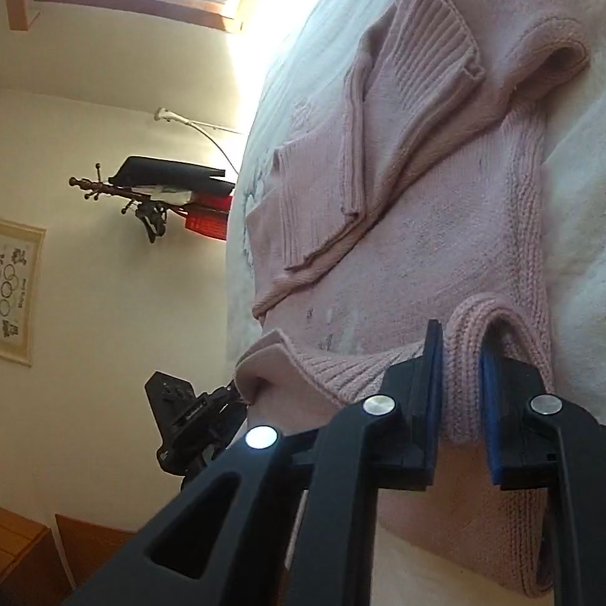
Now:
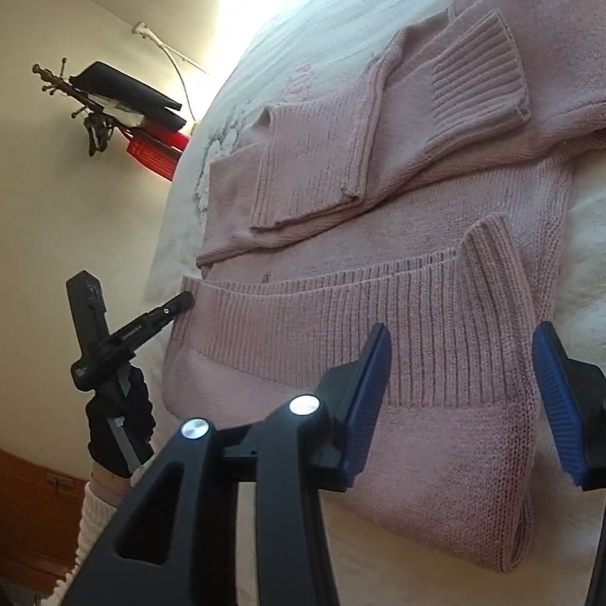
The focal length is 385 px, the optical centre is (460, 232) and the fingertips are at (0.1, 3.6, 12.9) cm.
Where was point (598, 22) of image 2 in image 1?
out of view
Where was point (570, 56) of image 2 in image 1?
out of view
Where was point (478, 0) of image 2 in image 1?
out of view
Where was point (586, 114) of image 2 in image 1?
[526, 46]
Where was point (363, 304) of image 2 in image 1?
[379, 321]
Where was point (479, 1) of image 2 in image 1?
out of view
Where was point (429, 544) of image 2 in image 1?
[456, 562]
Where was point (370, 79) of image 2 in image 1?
[346, 93]
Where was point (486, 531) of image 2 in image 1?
[503, 550]
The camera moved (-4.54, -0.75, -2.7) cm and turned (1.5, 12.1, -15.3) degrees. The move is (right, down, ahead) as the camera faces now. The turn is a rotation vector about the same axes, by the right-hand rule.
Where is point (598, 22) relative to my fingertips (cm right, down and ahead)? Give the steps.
In image 1: out of view, so can't triangulate
Estimated depth ≈ 18.0 cm
Right of the camera ≈ 7.6 cm
Down from the camera ≈ -11.6 cm
From the fingertips = (right, down, depth) - fingertips = (7.6, -11.6, 18.0) - (0.1, 3.6, 12.9) = (7.5, -15.2, 5.1) cm
Between the fingers? no
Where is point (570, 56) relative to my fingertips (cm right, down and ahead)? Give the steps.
In image 1: out of view, so can't triangulate
Estimated depth ≈ 19.1 cm
Right of the camera ≈ 6.1 cm
Down from the camera ≈ -9.8 cm
From the fingertips = (right, down, depth) - fingertips = (6.1, -9.8, 19.1) - (0.1, 3.6, 12.9) = (6.0, -13.4, 6.2) cm
Between the fingers? no
